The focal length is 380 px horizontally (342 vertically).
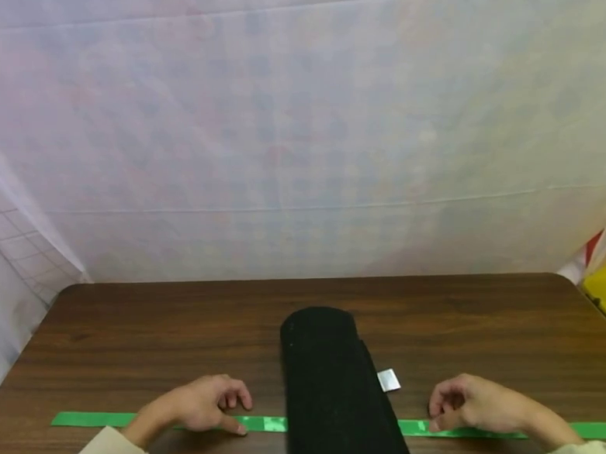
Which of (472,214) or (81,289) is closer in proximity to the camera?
(472,214)

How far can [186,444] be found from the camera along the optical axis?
481 mm

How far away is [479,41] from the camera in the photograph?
0.44m

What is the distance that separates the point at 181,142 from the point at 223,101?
0.09 m

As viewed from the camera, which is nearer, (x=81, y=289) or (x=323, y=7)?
(x=323, y=7)

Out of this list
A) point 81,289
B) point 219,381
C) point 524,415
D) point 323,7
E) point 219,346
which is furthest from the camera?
point 81,289

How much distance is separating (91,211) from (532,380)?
729 millimetres

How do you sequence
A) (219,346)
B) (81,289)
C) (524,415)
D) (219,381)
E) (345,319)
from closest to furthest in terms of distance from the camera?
(524,415) → (219,381) → (345,319) → (219,346) → (81,289)

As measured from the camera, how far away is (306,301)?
0.73m

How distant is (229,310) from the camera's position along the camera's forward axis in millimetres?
703

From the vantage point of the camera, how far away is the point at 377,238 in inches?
26.32

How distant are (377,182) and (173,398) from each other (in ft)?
1.38

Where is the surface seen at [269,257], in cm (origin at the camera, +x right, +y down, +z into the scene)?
(-6.2, 6.2, 69.3)

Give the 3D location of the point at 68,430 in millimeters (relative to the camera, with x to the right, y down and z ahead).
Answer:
(-336, 326, 502)

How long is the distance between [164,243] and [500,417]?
1.809 feet

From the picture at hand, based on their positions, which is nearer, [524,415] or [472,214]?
[524,415]

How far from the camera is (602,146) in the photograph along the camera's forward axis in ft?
1.92

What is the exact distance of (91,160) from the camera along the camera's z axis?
0.51 meters

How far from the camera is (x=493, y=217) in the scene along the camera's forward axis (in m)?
0.66

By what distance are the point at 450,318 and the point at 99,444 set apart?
571mm

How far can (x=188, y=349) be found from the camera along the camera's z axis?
62.4 cm

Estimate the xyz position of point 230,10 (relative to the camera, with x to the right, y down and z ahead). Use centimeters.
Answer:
(-7.5, -24.6, 38.9)

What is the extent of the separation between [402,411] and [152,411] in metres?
0.34
